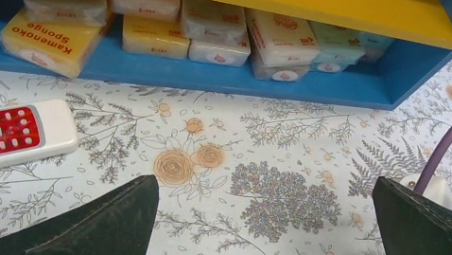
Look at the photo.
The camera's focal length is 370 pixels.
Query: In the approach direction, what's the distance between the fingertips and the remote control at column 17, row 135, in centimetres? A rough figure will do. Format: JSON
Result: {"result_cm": 12}
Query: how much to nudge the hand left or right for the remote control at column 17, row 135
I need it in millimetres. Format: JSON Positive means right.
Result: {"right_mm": -216}
